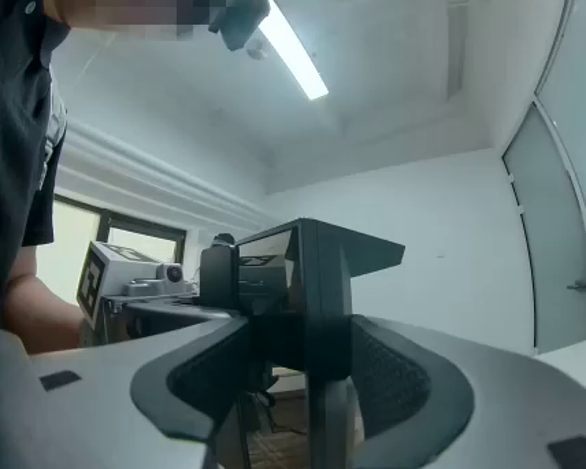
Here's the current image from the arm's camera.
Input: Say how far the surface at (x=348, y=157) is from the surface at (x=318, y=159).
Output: 1.5 feet
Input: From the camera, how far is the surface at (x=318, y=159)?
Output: 9.4 feet
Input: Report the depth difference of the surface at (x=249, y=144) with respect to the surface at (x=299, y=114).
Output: 1.4 feet
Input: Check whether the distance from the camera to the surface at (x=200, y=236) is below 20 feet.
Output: yes
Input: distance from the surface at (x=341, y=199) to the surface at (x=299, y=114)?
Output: 4.3 feet
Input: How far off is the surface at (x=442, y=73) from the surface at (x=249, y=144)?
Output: 9.1 feet
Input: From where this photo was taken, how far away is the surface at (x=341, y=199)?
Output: 8.4 feet
